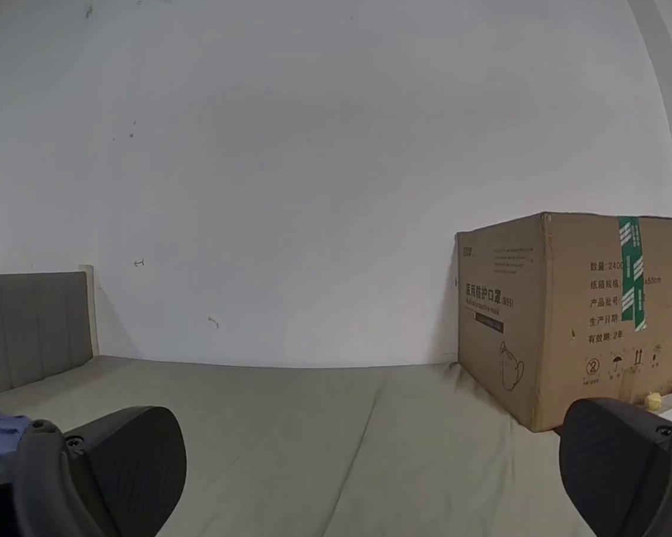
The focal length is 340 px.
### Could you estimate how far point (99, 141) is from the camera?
1.226m.

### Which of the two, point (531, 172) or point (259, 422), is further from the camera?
Point (531, 172).

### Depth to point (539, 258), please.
0.625m.

